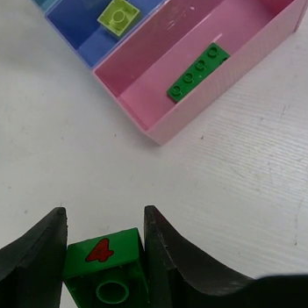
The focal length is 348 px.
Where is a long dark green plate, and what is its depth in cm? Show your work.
Position in the image: (197, 73)
Endpoints: (172, 98), (221, 49)
Span in pixels = sqrt((221 - 172)^2 + (98 - 49)^2) = 69 px
Physical span: about 6.2 cm
Distance from the camera = focal length * physical span / span in pixels = 348 * 6.2 / 69 = 31.3 cm
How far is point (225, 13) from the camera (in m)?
0.331
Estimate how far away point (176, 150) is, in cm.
33.9
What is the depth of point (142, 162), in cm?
34.8
